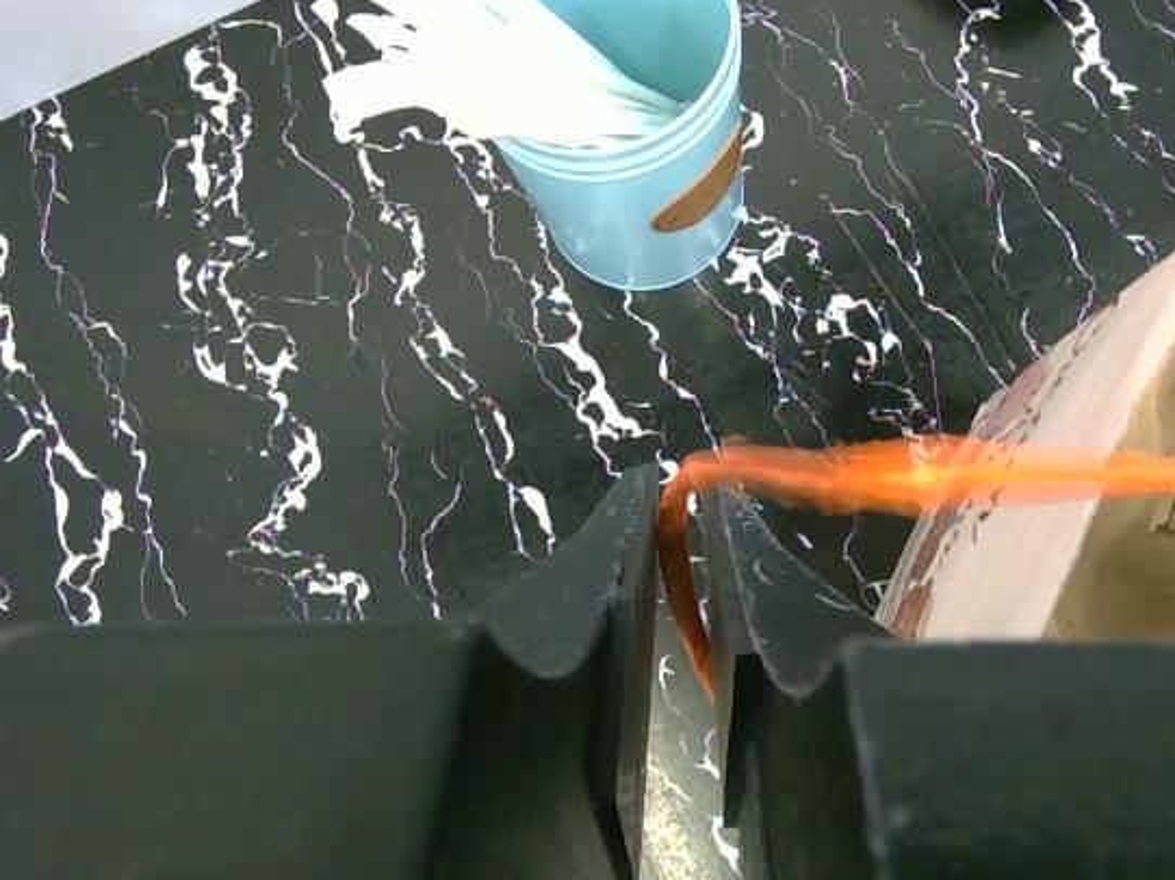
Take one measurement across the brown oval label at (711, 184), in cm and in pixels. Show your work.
True size ≈ 4.7 cm
Edges: (667, 232), (742, 151)
Apparent size = √((742 − 667)² + (232 − 151)²) = 110 px
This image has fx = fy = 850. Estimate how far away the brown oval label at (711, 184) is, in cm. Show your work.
Depth = focal length × true size ÷ apparent size = 850 × 4.7 ÷ 110 = 36.3 cm
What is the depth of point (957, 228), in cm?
43.6
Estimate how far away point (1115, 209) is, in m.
0.43
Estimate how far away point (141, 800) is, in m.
0.03
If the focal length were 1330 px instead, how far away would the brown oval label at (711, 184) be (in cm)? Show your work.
Depth = focal length × true size ÷ apparent size = 1330 × 4.7 ÷ 110 = 56.8 cm
